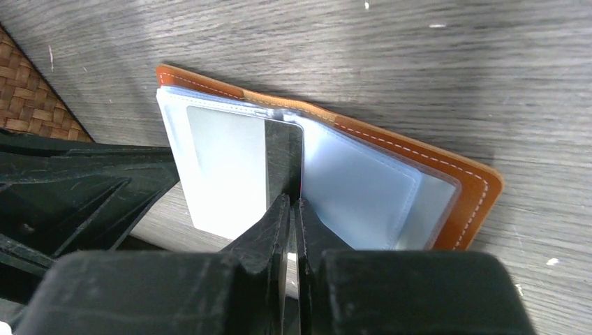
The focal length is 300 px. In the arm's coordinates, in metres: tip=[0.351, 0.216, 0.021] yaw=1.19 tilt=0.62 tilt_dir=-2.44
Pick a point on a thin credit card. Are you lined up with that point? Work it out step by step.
Thin credit card: pixel (283, 157)
Going straight down, the gripper lands at: (300, 194)
Gap right in the image ≈ -0.002 m
Gap up in the image ≈ 0.027 m
Image right, in the arm's axes = (cos(yaw), sin(yaw)) = (cos(1.19), sin(1.19)) = (0.372, 0.928)
Image up, in the arm's axes = (-sin(yaw), cos(yaw)) = (-0.928, 0.372)
Move = gap right × image right + gap up × image up = -0.002 × (0.372, 0.928) + 0.027 × (-0.928, 0.372) = (-0.026, 0.008) m
Target = tip + move = (0.351, 0.216) + (-0.026, 0.008) = (0.325, 0.224) m
Distance to move = √((-0.026)² + 0.008²) = 0.027 m
Lined up (within 0.02 m)? 0.027 ≥ 0.02, so no
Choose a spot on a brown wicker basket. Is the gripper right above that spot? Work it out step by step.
Brown wicker basket: pixel (24, 98)
Going straight down, the gripper lands at: (300, 194)
Gap right in the image ≈ -0.227 m
Gap up in the image ≈ 0.013 m
Image right, in the arm's axes = (cos(yaw), sin(yaw)) = (cos(1.19), sin(1.19)) = (0.372, 0.928)
Image up, in the arm's axes = (-sin(yaw), cos(yaw)) = (-0.928, 0.372)
Move = gap right × image right + gap up × image up = -0.227 × (0.372, 0.928) + 0.013 × (-0.928, 0.372) = (-0.097, -0.206) m
Target = tip + move = (0.351, 0.216) + (-0.097, -0.206) = (0.254, 0.010) m
Distance to move = √((-0.097)² + (-0.206)²) = 0.228 m
Lined up (within 0.02 m)? 0.228 ≥ 0.02, so no
